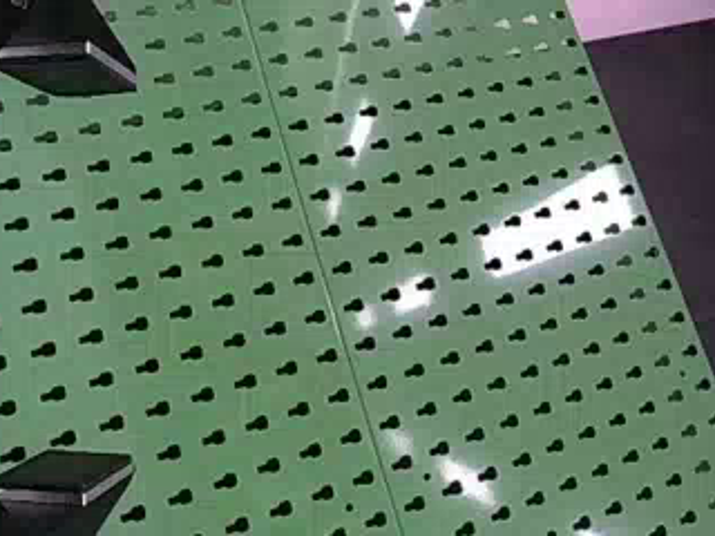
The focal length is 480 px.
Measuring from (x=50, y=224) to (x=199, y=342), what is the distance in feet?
0.694

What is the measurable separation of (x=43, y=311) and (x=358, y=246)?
35.9cm

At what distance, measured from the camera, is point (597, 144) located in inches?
27.00

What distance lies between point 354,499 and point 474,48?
61.3cm

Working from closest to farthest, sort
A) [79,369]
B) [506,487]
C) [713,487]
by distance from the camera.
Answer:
[79,369] → [506,487] → [713,487]

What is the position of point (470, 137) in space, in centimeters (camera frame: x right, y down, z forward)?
(15.3, -17.7, 65.1)

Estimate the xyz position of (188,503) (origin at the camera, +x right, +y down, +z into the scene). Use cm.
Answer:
(-17.5, 24.5, 50.0)

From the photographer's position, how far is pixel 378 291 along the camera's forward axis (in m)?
0.581

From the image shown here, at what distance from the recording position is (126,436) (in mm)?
507

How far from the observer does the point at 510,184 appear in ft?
2.118

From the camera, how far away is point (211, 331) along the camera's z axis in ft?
1.778

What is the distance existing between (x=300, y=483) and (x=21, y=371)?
316 mm

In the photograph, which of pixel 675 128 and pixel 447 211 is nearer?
pixel 447 211

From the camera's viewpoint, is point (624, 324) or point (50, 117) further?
point (624, 324)

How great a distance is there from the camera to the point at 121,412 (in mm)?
511

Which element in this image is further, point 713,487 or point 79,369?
point 713,487

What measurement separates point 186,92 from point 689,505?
31.94 inches

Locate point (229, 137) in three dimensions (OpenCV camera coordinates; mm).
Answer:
(-158, -161, 598)

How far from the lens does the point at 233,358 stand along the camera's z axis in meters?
0.539

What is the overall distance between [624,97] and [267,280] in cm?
99.0

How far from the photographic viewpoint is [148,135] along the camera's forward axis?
575 mm

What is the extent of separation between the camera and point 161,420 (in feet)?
1.688

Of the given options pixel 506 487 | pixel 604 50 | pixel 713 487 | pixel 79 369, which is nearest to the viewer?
pixel 79 369
